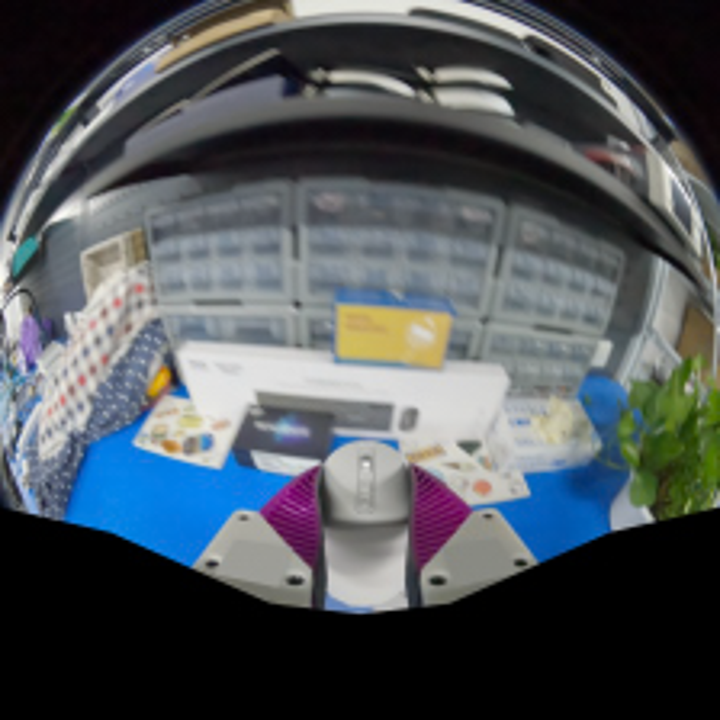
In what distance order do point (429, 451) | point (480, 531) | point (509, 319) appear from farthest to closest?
point (429, 451) → point (509, 319) → point (480, 531)

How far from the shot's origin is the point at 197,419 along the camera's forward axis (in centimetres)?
45.7

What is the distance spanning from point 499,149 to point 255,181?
31.2 cm

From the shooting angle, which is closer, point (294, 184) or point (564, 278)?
point (294, 184)

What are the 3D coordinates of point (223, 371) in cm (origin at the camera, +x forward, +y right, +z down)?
(40.6, -21.6, 1.9)

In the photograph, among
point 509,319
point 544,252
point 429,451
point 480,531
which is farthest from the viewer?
point 429,451

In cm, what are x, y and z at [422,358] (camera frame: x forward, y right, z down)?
(36.9, 8.3, -0.1)

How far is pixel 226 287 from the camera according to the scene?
40.3 cm

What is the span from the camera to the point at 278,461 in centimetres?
36.6

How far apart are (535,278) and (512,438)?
0.811 ft

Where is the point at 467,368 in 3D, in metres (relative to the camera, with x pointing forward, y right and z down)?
(0.399, 0.160, 0.013)

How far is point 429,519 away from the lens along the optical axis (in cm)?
9.5

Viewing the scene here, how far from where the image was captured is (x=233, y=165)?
0.42 meters

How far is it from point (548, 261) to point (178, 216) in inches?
22.74

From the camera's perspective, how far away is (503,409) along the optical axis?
422 millimetres

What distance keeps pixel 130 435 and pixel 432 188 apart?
66.2cm

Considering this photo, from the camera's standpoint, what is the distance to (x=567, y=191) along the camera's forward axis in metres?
0.33

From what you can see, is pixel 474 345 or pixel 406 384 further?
pixel 474 345

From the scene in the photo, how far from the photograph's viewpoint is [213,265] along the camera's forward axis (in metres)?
0.38

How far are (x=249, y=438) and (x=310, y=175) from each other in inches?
18.32

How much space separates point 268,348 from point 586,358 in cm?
59.5

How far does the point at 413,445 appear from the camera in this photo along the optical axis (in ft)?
1.46

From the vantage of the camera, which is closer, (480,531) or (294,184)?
(480,531)
